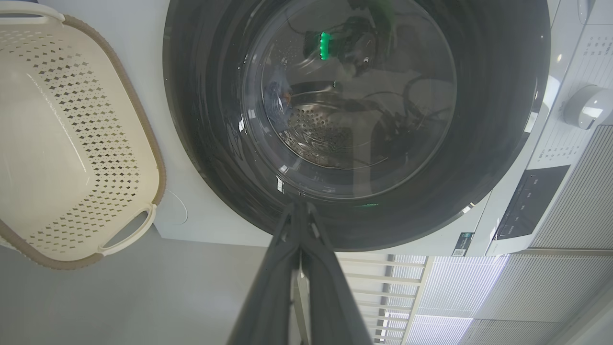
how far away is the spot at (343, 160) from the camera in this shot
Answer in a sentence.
That's 380 millimeters.
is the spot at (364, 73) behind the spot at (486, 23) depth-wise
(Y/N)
Y
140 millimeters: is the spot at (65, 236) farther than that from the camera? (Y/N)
Y
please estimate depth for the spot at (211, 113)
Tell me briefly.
Around 326 millimeters.
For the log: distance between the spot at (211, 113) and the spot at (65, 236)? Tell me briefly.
Somewhere around 290 millimeters.
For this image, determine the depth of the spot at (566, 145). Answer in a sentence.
The depth is 319 millimeters.
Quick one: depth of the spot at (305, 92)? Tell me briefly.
Looks like 343 millimeters.
